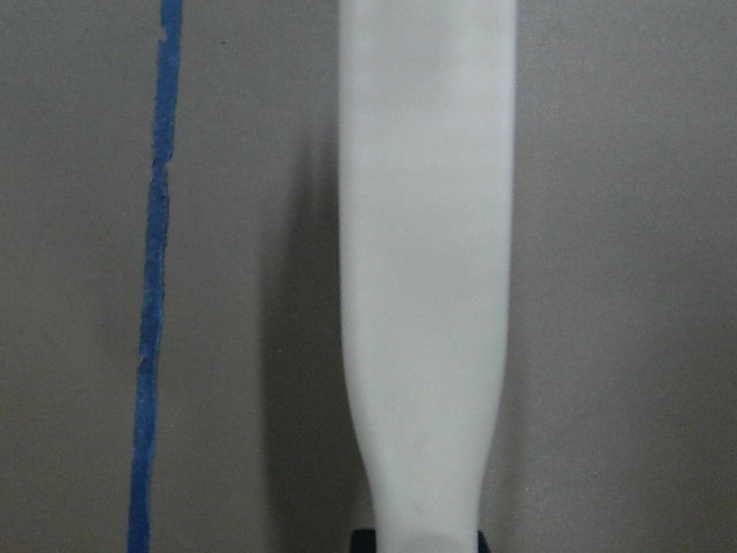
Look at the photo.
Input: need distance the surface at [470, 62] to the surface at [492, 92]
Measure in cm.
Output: 0.9cm.
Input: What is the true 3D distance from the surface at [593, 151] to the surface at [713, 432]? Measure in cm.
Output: 13.5cm.
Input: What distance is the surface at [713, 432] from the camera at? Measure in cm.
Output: 23.4cm.
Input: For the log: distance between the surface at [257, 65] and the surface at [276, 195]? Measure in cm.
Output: 6.0cm.
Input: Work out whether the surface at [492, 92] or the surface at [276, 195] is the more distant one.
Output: The surface at [276, 195].
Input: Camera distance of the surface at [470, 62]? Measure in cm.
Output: 12.3cm.
